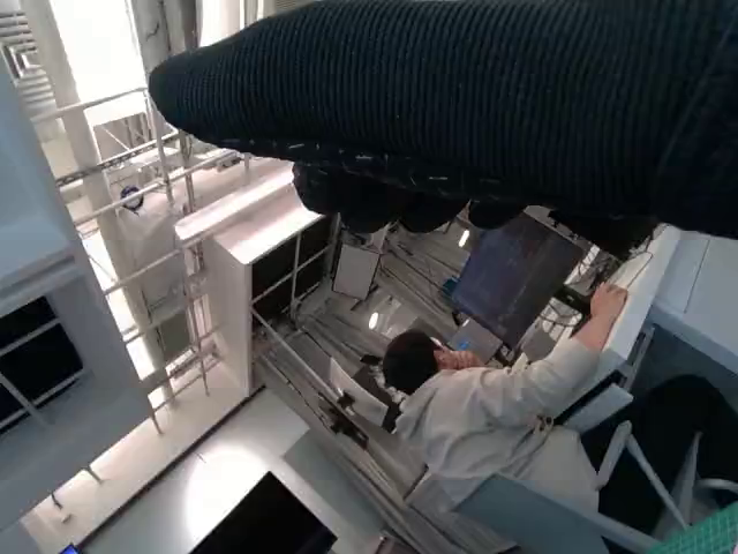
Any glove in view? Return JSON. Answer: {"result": true}
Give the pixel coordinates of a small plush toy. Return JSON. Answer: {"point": null}
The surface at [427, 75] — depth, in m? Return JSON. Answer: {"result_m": 0.061}
